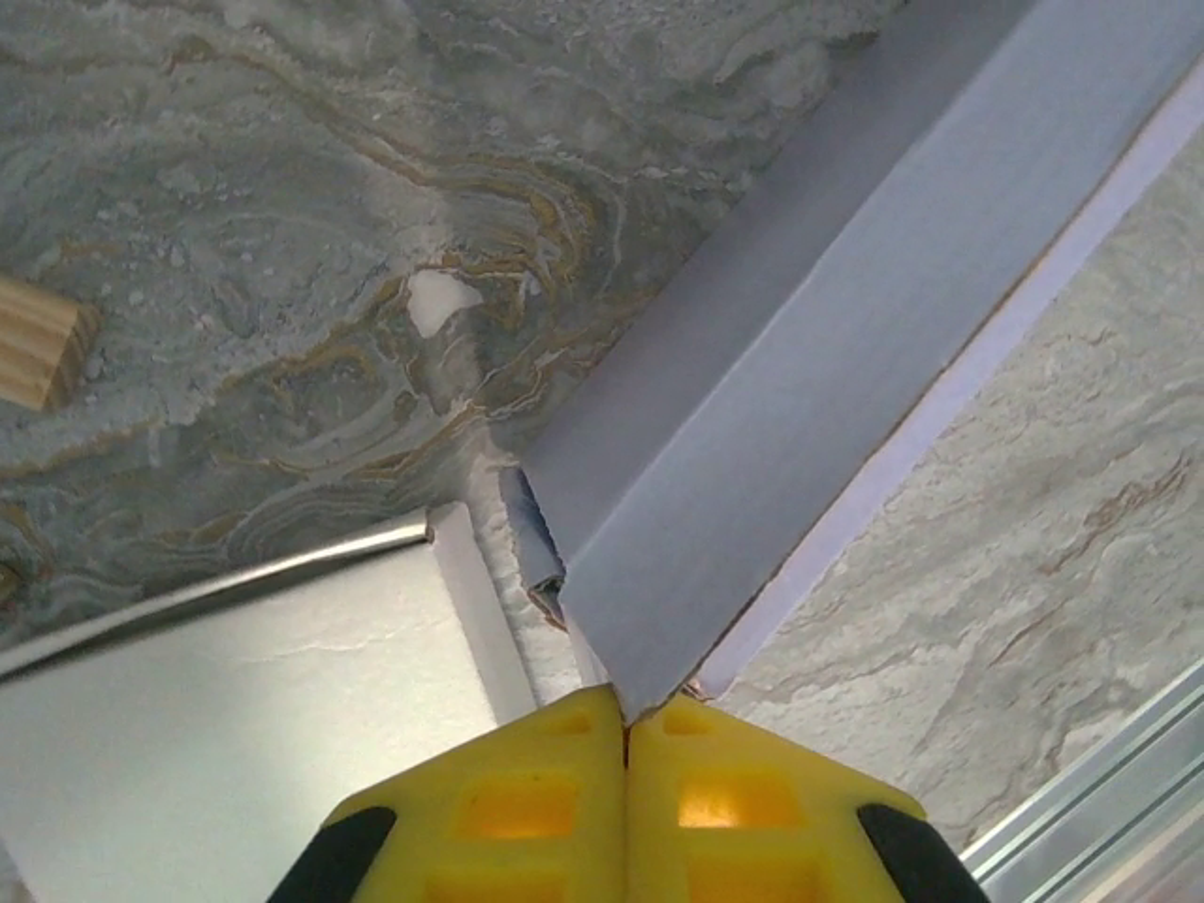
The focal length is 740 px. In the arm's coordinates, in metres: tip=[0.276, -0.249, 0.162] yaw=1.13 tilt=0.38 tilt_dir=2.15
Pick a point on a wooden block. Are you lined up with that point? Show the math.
Wooden block: at (47, 330)
Going straight down, the gripper lands at: (525, 507)
Gap right in the picture ≈ -0.124 m
Gap up in the picture ≈ 0.056 m
Picture right, in the arm's axes = (cos(yaw), sin(yaw)) = (cos(1.13), sin(1.13)) = (0.427, 0.904)
Picture up, in the arm's axes = (-sin(yaw), cos(yaw)) = (-0.904, 0.427)
Move = gap right × picture right + gap up × picture up = -0.124 × (0.427, 0.904) + 0.056 × (-0.904, 0.427) = (-0.104, -0.088) m
New position = tip + move = (0.276, -0.249) + (-0.104, -0.088) = (0.172, -0.337) m
Distance to move = √((-0.104)² + (-0.088)²) = 0.136 m
Lined up (within 0.02 m)? 0.136 ≥ 0.02, so no
